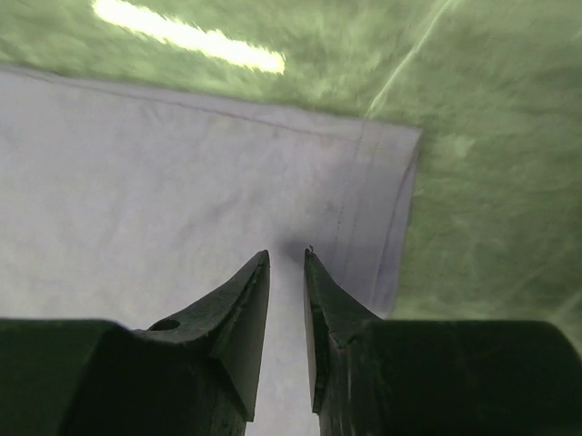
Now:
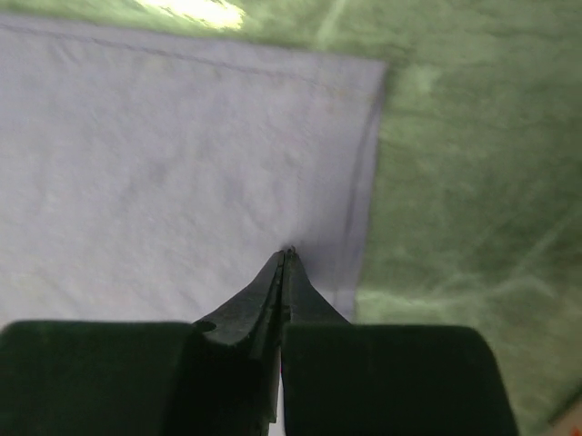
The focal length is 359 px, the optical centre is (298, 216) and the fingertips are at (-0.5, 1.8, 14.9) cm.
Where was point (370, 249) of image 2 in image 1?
[403, 293]
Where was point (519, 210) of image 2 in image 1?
[548, 267]
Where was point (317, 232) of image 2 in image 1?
[352, 272]
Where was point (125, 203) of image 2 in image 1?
[183, 238]
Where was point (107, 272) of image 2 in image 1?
[161, 296]
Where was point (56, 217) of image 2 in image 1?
[124, 246]
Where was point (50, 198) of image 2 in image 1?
[121, 229]
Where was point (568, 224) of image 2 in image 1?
out of view
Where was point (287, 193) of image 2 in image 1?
[327, 236]
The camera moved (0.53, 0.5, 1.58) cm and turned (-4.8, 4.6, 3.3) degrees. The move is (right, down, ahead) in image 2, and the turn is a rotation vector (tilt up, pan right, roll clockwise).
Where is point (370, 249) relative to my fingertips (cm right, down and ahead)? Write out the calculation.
In image 1: (403, 293)
Lens distortion: small
Corrected for the turn = (403, 293) rotated by (4.8, -4.6, -3.3) degrees = (374, 256)
Disparity in y = 256 - 249 = 7 px, too small to triangulate
Estimated depth ≈ 14.8 cm
Right of the camera = (x - centre x) · depth / focal length = (370 - 298) · 14.8 / 359 = 3.0 cm
Down from the camera = (y - centre y) · depth / focal length = (249 - 216) · 14.8 / 359 = 1.4 cm
Offset = (right, down, depth) - fingertips = (3.0, 1.4, 14.8) - (-0.5, 1.8, 14.9) = (3.5, -0.4, -0.1) cm
Between the fingers? maybe
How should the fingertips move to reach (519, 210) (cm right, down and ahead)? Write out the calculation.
In image 1: (548, 267)
Lens distortion: small, but there's too little parallax to triangulate reliably
Estimated depth ≈ 13.6 cm
Right of the camera = (x - centre x) · depth / focal length = (519 - 298) · 13.6 / 359 = 8.4 cm
Down from the camera = (y - centre y) · depth / focal length = (210 - 216) · 13.6 / 359 = -0.2 cm
Offset = (right, down, depth) - fingertips = (8.4, -0.2, 13.6) - (-0.5, 1.8, 14.9) = (8.9, -2.0, -1.3) cm
Between the fingers? no
